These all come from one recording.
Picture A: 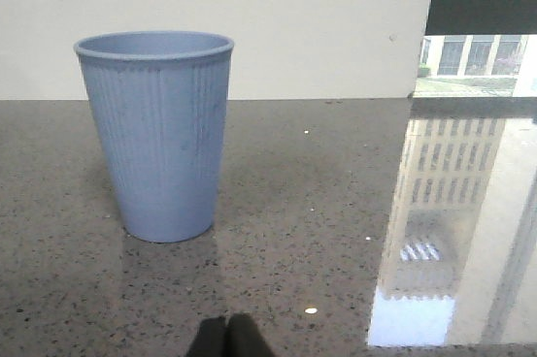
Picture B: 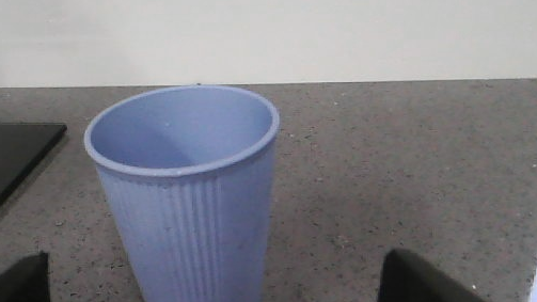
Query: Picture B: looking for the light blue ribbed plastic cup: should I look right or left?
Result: Left
